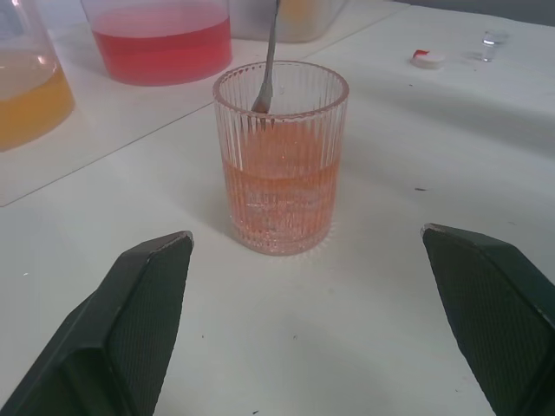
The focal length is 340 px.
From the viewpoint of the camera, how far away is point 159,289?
3.02 inches

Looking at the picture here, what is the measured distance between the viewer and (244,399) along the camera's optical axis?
0.499 ft

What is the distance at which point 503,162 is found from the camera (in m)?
0.278

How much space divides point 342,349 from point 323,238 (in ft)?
0.241

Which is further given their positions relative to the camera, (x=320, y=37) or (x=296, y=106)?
(x=320, y=37)

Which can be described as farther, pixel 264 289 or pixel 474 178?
pixel 474 178

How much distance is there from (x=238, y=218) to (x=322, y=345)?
8.5 cm

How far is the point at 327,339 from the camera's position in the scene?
0.172m

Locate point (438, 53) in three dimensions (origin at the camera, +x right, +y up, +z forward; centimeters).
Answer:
(20.4, 19.5, 43.8)

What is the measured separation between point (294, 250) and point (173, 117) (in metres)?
0.227

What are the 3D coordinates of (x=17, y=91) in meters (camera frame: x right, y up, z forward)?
(-0.232, 0.101, 0.302)

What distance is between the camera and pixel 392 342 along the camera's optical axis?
6.65 inches

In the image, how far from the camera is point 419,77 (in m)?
0.408

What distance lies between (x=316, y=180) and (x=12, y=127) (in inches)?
11.55

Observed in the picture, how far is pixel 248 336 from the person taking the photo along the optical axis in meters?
0.175

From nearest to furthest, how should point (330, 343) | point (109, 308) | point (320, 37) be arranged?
point (109, 308) → point (330, 343) → point (320, 37)

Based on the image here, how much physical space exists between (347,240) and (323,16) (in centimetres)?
40.2

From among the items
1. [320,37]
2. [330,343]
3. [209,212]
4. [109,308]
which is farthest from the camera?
[320,37]

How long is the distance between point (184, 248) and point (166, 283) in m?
0.016

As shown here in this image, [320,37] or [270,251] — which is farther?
[320,37]

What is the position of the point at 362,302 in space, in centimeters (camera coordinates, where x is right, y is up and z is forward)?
(4.6, -5.3, 18.8)

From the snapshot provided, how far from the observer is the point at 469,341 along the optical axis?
0.079 m

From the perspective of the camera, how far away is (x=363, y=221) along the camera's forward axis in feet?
0.767
